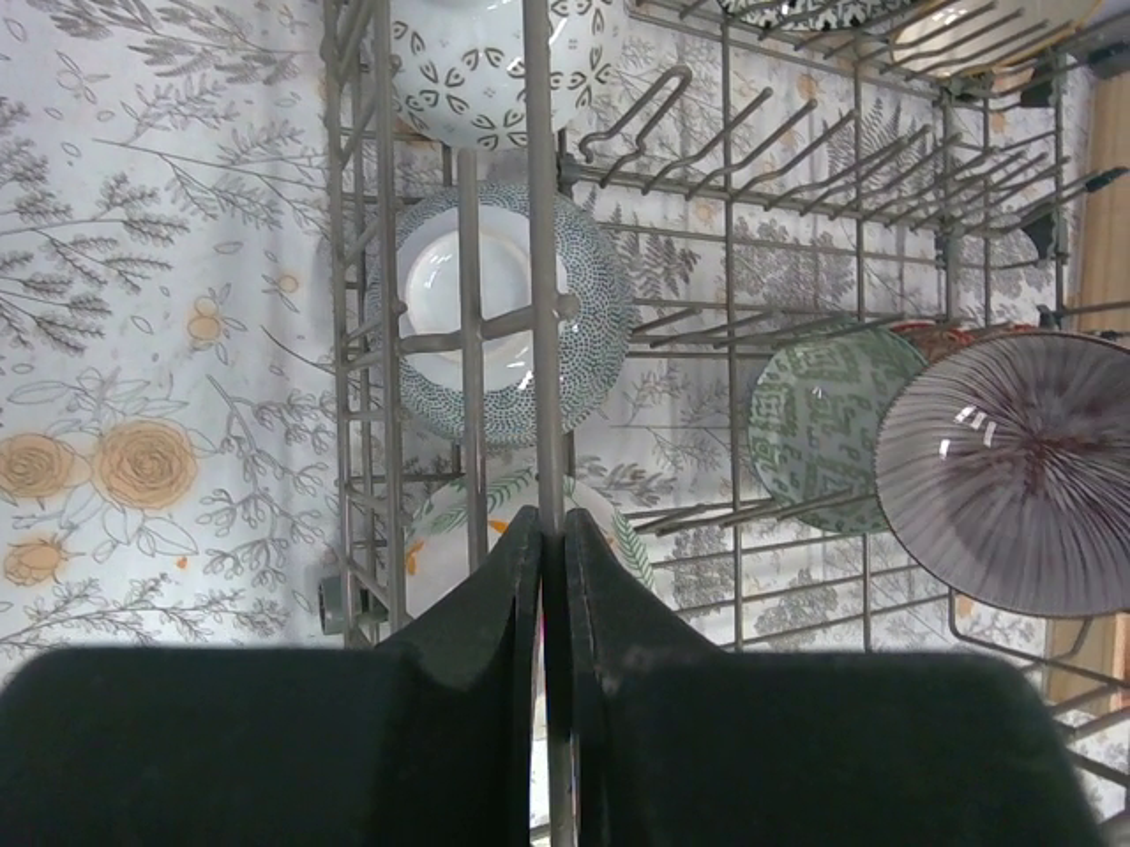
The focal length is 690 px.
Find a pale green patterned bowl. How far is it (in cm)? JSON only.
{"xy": [825, 392], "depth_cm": 38.6}
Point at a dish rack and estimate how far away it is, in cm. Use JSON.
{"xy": [959, 193], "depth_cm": 53.4}
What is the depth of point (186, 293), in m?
0.305
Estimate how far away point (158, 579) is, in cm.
30.0
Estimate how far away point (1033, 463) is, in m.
0.281
